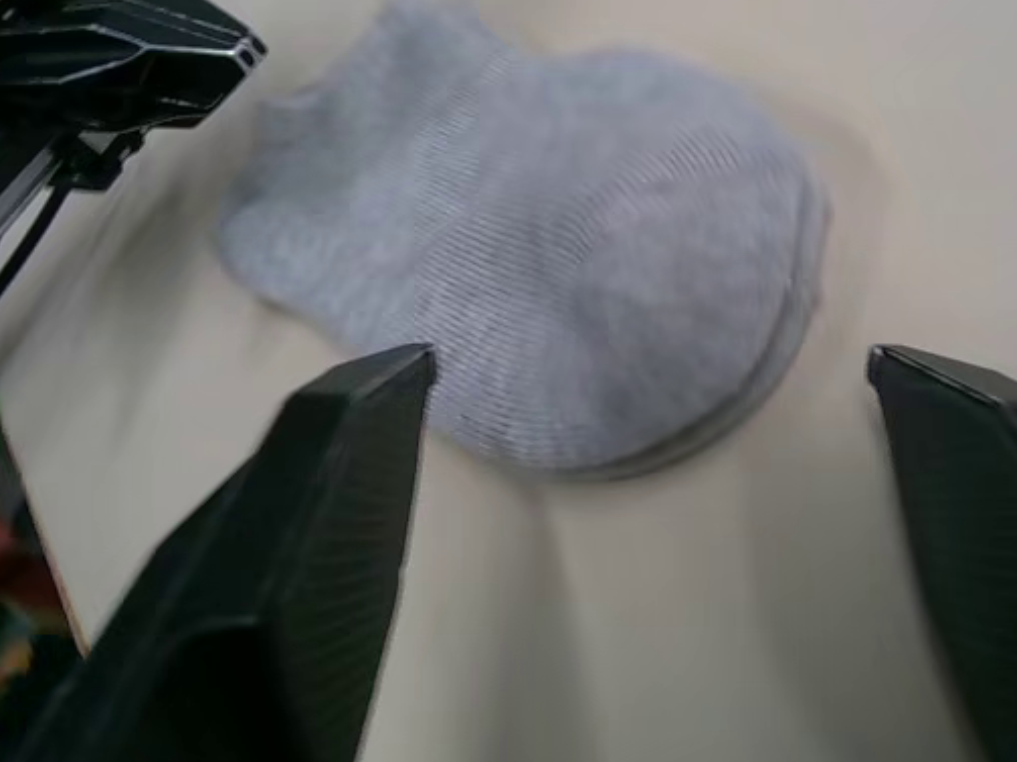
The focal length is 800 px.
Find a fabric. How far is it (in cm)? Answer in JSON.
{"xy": [593, 225], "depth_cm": 13.5}
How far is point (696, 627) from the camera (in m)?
0.118
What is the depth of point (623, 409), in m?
0.122
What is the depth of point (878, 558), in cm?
10.7
